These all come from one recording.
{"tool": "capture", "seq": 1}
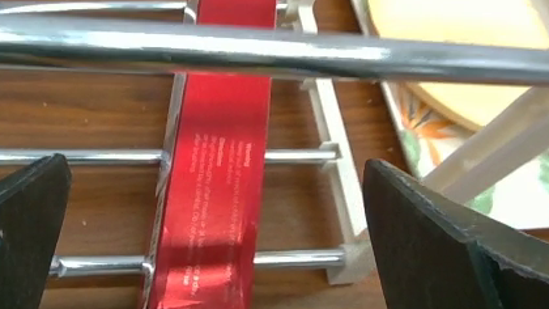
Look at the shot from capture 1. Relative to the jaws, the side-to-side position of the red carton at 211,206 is 0.4 cm to the left.
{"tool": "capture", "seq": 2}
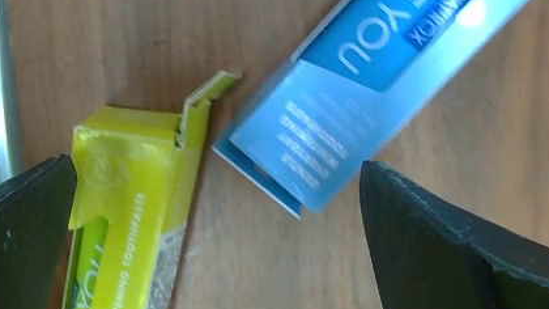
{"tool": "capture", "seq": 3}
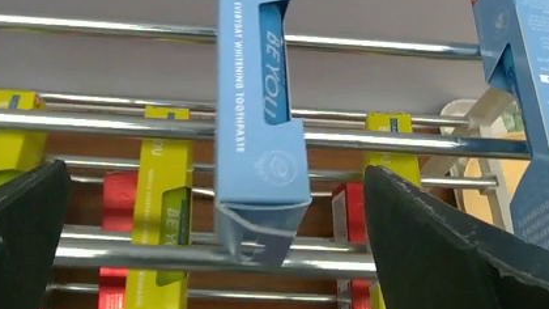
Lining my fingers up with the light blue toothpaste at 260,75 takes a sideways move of 1.6 cm to the right.
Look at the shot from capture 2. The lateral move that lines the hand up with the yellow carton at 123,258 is 3.1 cm to the left.
